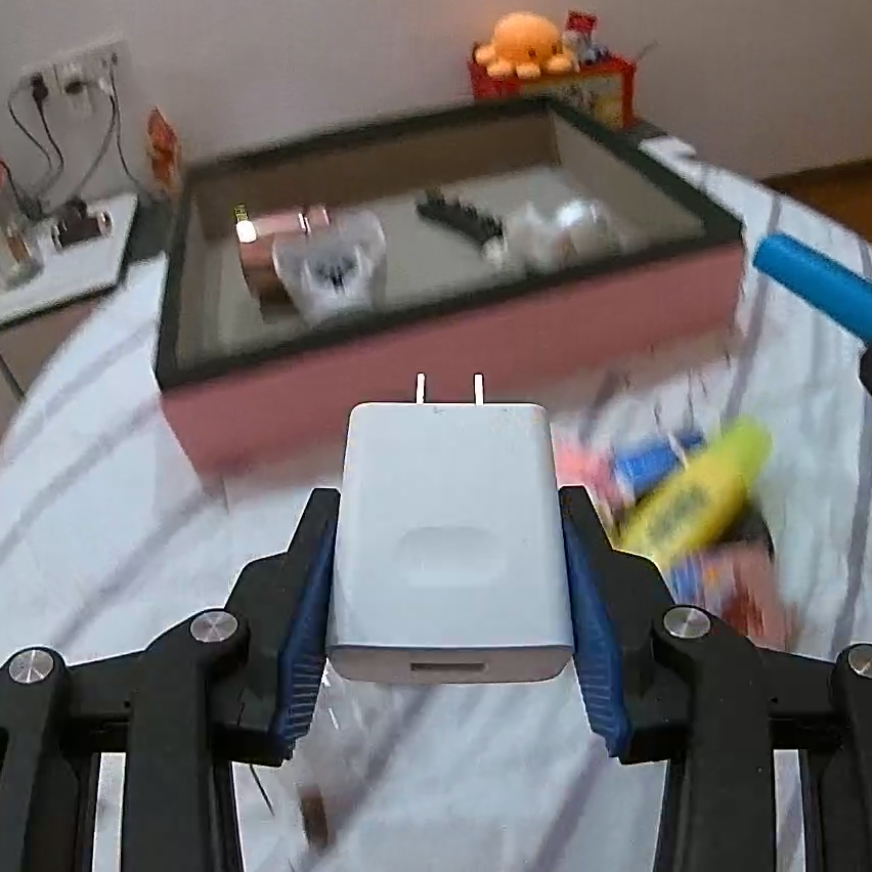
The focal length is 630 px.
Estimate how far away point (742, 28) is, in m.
1.503
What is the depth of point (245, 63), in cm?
120.4
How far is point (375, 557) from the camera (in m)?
0.097
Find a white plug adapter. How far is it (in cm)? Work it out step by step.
Location: (448, 558)
Edge pixels: (337, 532), (561, 528)
Apparent size = √((561 − 337)² + (532 − 528)²) = 224 px
Real size ≈ 3.7 cm
Depth = focal length × real size ÷ apparent size = 630 × 3.7 ÷ 224 = 10.4 cm
